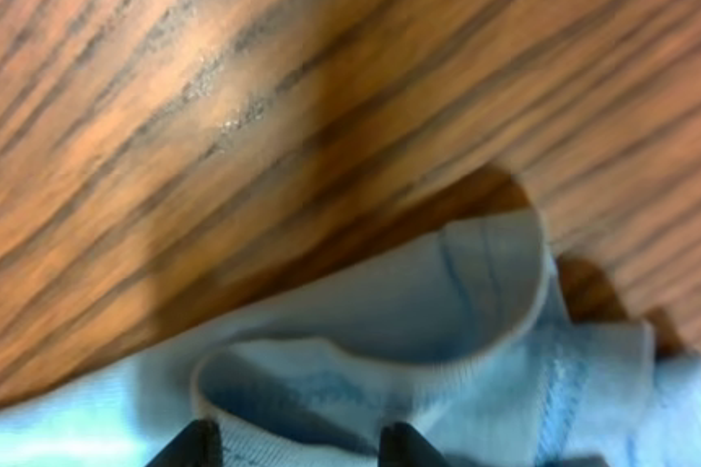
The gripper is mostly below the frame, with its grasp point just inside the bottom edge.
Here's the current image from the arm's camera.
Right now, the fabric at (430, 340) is 1.2 in from the gripper tips.
